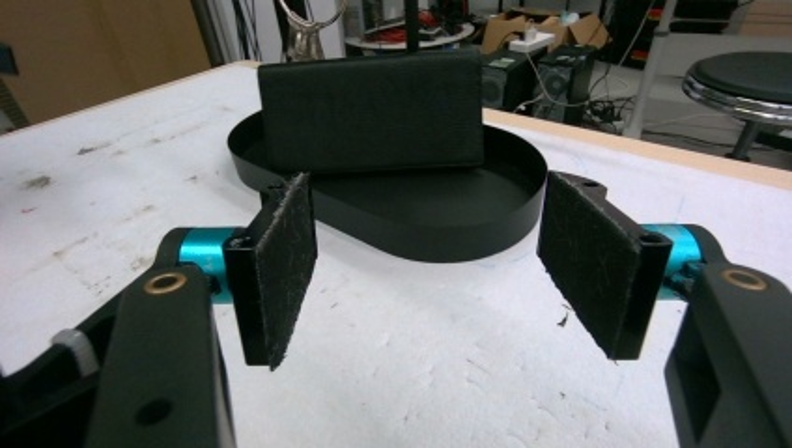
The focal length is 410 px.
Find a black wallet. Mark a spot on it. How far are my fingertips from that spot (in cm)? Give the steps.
Where the fingertips would meet: at (427, 254), depth ~ 11.2 cm
Black wallet: at (374, 112), depth ~ 33.7 cm
Forward = object depth - fingertip depth = 33.7 - 11.2 = 22.5 cm
Right of the fingertips ~ -2.6 cm
Down from the fingertips ~ -10.1 cm
Straight-line distance = sqrt(forward**2 + right**2 + down**2) = sqrt(22.5**2 + (-2.6)**2 + (-10.1)**2) = 24.8 cm
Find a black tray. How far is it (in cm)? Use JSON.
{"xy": [436, 215], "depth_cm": 30.3}
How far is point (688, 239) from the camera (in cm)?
8.4
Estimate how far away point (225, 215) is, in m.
0.32
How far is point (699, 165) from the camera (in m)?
0.35
